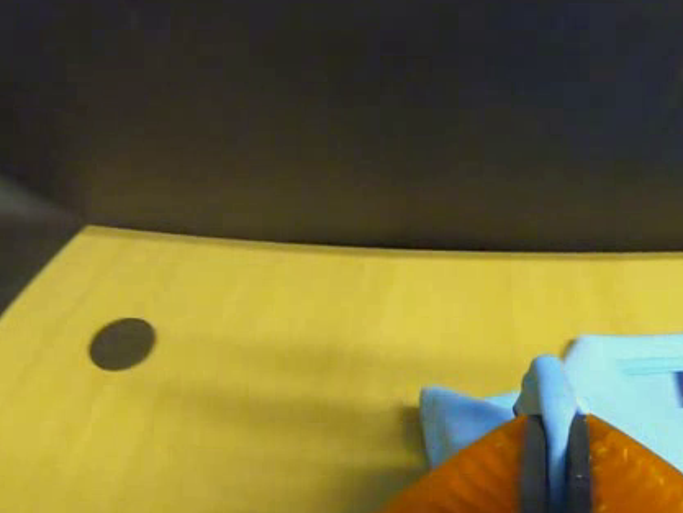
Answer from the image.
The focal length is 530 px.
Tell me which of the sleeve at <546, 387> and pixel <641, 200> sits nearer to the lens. the sleeve at <546, 387>
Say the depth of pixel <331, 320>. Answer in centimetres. 33.7 cm
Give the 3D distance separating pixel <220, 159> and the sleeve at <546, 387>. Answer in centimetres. 24.7 cm
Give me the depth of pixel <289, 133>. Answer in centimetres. 28.4 cm
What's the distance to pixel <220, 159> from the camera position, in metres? 0.318 m
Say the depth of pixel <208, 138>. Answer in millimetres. 303 mm
